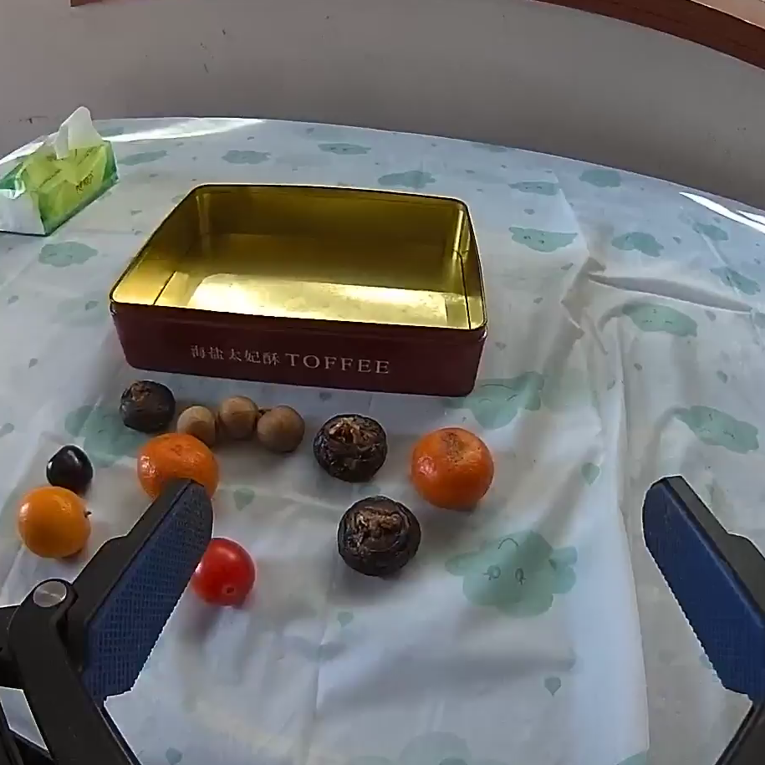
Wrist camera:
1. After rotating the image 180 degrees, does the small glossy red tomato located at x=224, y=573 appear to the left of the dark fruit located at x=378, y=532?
no
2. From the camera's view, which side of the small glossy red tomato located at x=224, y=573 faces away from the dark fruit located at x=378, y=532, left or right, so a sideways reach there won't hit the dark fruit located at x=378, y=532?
left
